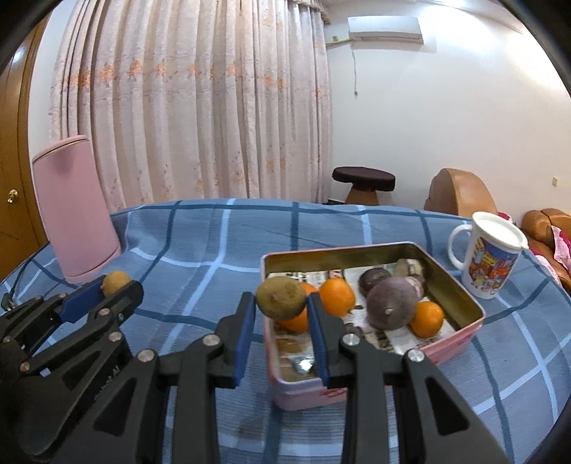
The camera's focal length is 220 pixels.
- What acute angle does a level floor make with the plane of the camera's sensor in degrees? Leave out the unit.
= 64
